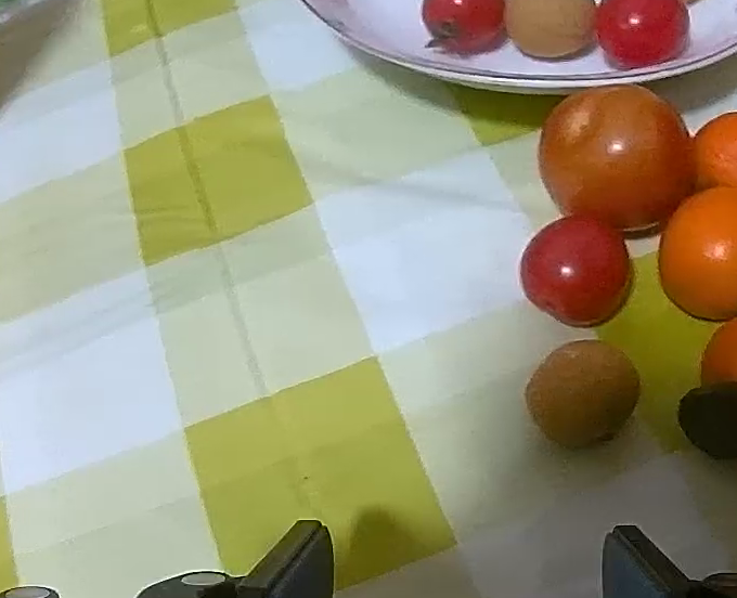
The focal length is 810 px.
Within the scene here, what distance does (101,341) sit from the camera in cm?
23.4

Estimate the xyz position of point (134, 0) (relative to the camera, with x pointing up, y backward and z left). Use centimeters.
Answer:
(13.0, -32.7, 10.4)

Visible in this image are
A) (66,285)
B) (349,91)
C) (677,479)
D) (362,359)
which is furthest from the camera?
(349,91)

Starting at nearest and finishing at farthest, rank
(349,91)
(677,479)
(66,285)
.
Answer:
(677,479) < (66,285) < (349,91)

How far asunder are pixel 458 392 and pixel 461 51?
11.9 cm

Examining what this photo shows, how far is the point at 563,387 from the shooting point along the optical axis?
0.185m

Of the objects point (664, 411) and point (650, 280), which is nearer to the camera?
point (664, 411)

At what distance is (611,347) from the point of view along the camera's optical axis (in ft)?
0.632

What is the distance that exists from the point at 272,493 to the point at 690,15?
0.707 feet

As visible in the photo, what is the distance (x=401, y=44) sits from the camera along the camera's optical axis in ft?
0.865

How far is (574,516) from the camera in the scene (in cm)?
18.6

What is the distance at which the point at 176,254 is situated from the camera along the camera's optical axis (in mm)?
247

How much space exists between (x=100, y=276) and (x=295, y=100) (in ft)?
0.297

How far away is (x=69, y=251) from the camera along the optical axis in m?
0.255

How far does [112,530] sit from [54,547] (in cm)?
1.8

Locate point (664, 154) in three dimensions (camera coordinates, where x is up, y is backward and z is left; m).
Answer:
(0.039, -0.202, -0.077)

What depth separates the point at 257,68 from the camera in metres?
0.291

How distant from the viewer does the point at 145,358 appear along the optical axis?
0.228 meters

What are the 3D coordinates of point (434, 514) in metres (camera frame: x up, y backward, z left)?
(-0.052, -0.192, -0.015)

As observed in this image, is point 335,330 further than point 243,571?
Yes

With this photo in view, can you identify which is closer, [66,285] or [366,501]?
[366,501]

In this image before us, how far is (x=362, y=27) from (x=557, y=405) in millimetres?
149
